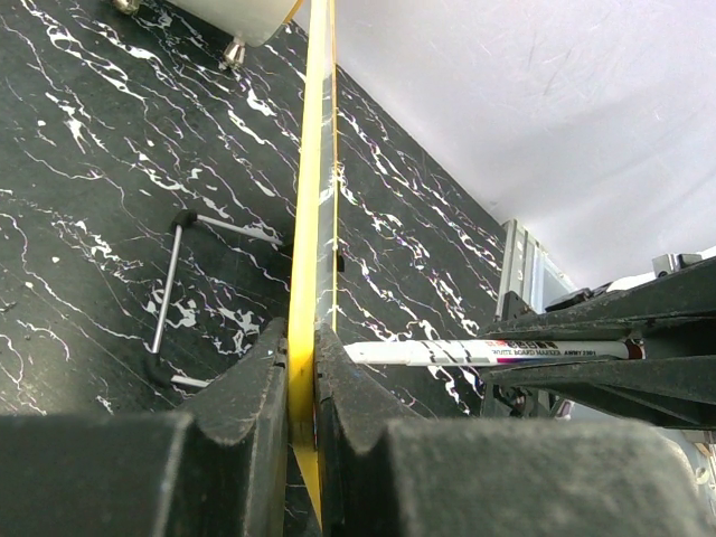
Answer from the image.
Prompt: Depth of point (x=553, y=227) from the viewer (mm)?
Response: 864

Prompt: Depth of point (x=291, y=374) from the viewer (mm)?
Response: 115

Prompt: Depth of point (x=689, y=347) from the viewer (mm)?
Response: 197

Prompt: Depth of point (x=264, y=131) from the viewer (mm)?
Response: 546

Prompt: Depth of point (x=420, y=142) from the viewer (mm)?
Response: 831

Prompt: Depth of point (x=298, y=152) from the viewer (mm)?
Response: 567

